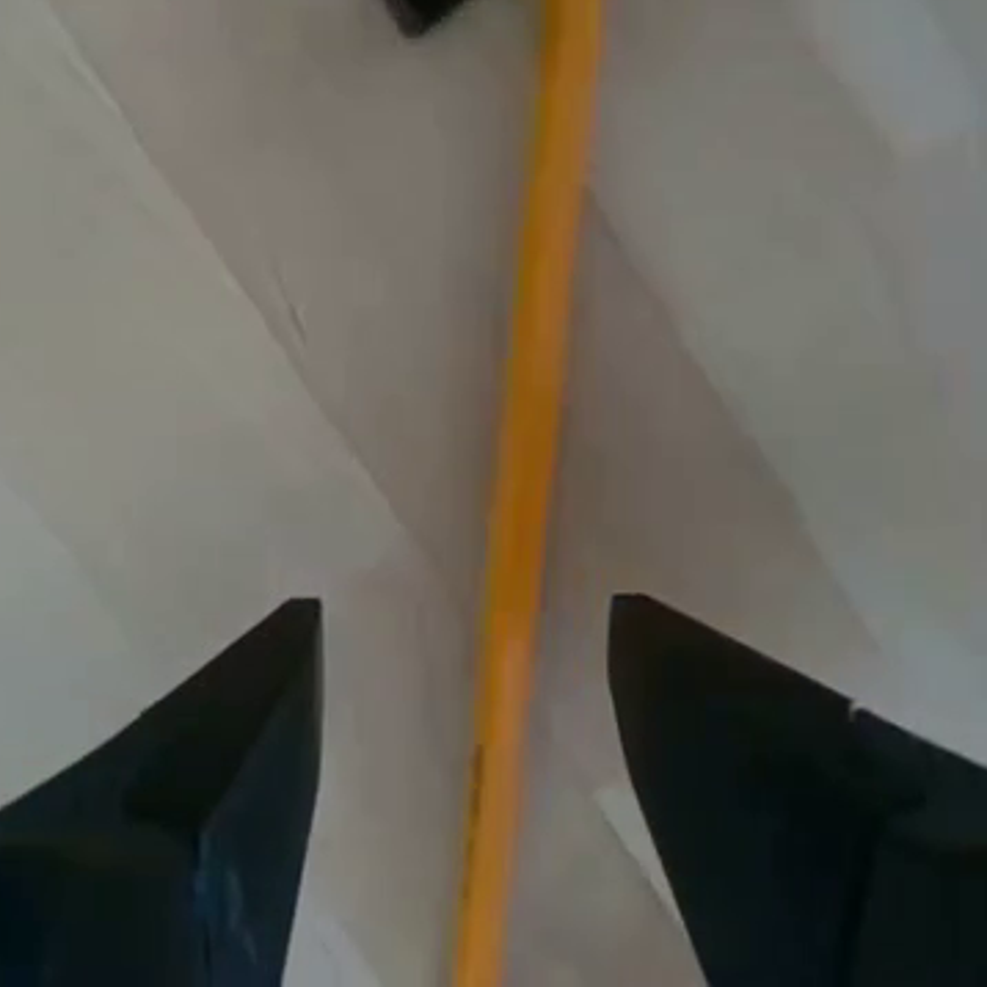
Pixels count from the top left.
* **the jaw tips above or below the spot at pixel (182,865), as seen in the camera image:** above
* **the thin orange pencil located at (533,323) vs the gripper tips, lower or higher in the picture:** higher
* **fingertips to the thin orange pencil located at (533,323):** 5 centimeters
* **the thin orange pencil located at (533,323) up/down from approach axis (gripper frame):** up 3 centimeters
